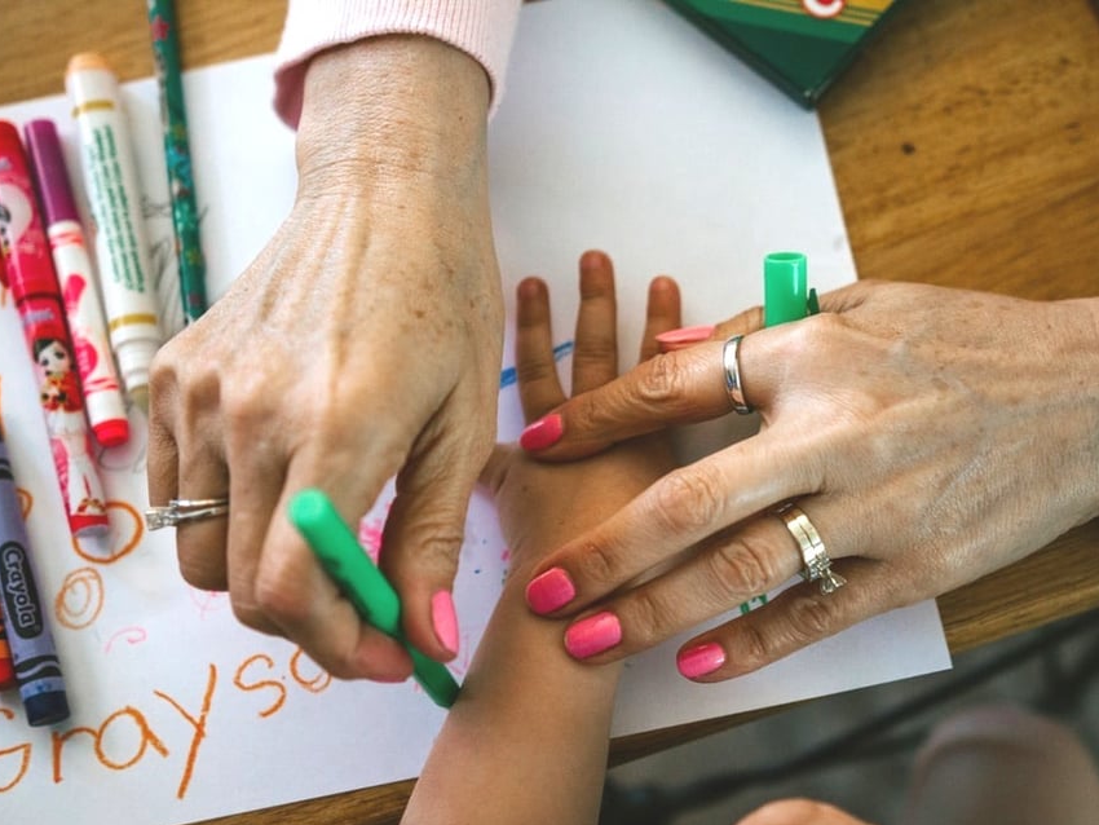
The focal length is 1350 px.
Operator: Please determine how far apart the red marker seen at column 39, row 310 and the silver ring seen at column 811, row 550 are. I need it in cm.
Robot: About 25.1 cm
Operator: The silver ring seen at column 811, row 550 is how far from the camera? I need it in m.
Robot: About 0.367 m
